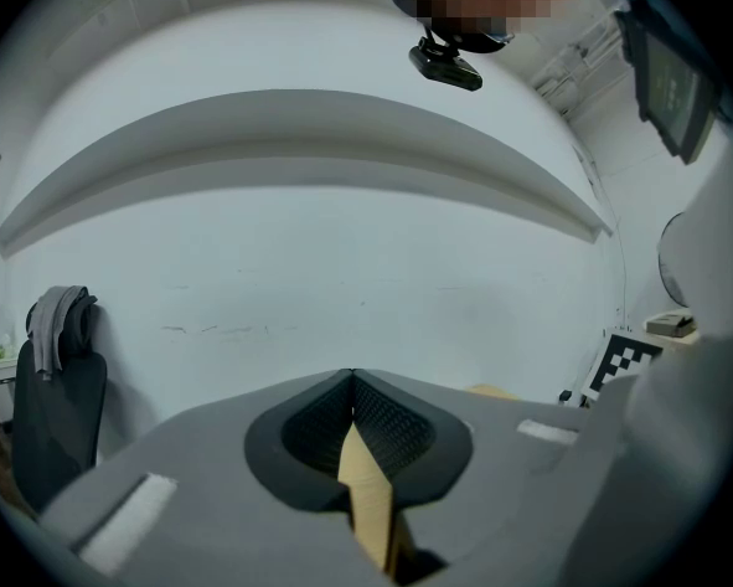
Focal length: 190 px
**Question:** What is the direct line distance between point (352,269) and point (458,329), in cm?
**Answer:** about 34.6 cm

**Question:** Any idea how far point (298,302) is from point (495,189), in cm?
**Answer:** about 83.3 cm

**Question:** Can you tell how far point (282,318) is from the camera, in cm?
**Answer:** about 38.8 cm

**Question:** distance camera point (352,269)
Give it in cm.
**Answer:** about 43.9 cm

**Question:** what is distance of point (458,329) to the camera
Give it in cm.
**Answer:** about 51.0 cm

